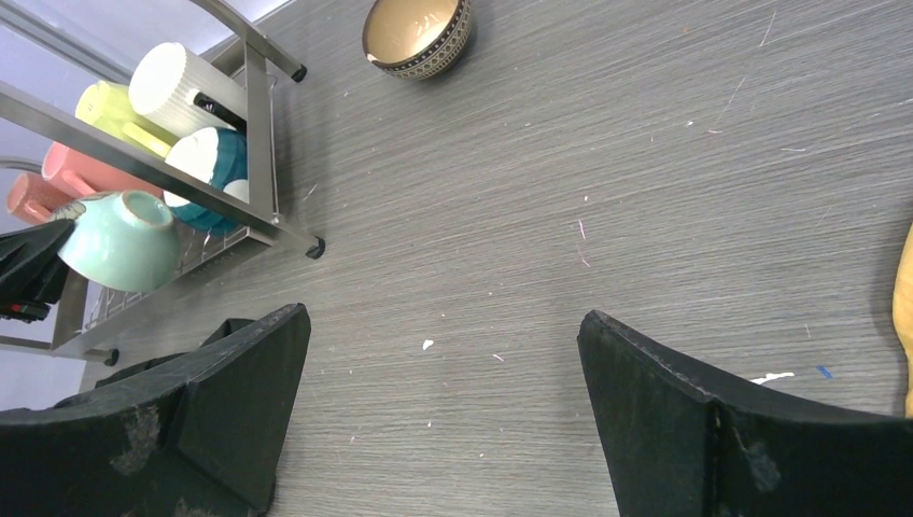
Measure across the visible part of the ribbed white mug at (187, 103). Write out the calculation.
Real span ~ 8.1 cm
Edge pixels: (170, 131), (212, 66)
Span in the image = sqrt((212 - 170)**2 + (131 - 66)**2) = 77 px
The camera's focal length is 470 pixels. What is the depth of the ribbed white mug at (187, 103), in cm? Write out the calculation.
Distance = focal length * real span / span in the image = 470 * 8.1 / 77 = 49.4 cm
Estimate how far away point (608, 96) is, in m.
0.366
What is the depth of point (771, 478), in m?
0.062
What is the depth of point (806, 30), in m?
0.306
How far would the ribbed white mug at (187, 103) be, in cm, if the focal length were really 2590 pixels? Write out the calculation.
Distance = focal length * real span / span in the image = 2590 * 8.1 / 77 = 272.5 cm
